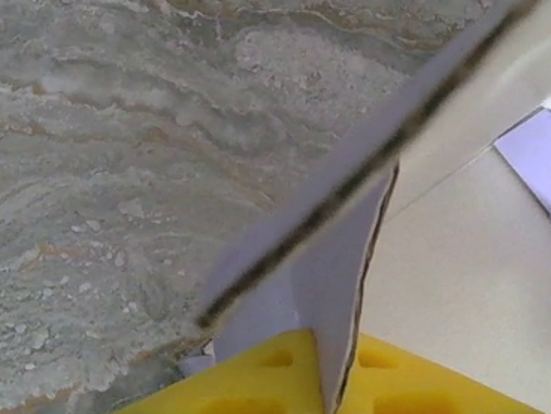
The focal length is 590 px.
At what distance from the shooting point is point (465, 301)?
0.263 m

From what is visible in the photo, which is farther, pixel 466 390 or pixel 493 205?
pixel 493 205

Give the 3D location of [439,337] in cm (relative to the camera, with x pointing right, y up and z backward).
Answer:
(7.1, -5.6, -25.4)

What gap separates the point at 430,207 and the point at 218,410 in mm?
215

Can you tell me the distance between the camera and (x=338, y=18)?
306 millimetres

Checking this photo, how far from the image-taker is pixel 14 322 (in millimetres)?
215

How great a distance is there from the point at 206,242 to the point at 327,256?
6.15 inches

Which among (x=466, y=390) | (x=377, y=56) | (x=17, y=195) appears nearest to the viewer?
(x=466, y=390)

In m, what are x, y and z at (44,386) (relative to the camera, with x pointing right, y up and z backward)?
(-0.079, -0.061, -0.212)

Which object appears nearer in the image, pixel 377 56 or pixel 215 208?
pixel 215 208

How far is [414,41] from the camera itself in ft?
1.041

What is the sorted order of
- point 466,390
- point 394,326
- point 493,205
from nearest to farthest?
point 466,390 < point 394,326 < point 493,205

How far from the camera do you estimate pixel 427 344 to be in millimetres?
252

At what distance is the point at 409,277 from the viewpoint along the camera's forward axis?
258 millimetres

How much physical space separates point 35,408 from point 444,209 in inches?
7.26

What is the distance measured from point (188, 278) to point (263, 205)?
4.5 cm

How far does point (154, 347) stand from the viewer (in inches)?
8.91

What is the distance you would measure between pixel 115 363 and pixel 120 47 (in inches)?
5.30

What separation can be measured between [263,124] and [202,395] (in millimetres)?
206

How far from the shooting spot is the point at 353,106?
0.290 metres

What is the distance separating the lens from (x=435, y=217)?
27.1cm

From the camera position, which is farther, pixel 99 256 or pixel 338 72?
pixel 338 72

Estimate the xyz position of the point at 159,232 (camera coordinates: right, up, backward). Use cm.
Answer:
(-4.6, -1.0, -24.0)
